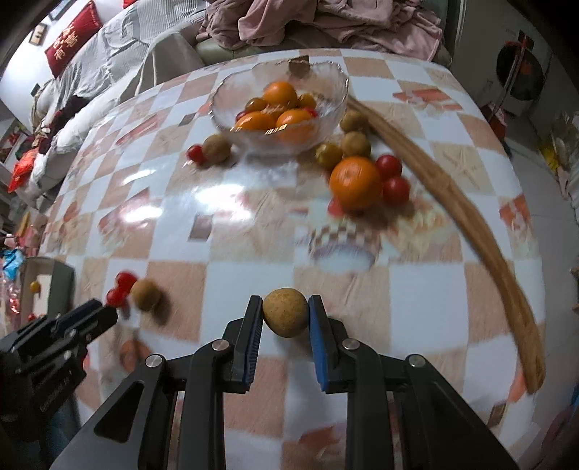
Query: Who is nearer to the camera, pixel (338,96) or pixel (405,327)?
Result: pixel (405,327)
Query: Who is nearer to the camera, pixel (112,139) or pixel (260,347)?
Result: pixel (260,347)
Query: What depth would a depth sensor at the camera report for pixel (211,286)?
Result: roughly 15.6 centimetres
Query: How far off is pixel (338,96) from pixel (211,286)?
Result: roughly 20.1 centimetres
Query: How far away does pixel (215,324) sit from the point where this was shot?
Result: roughly 14.6 centimetres
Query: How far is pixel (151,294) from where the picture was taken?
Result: roughly 14.4 centimetres
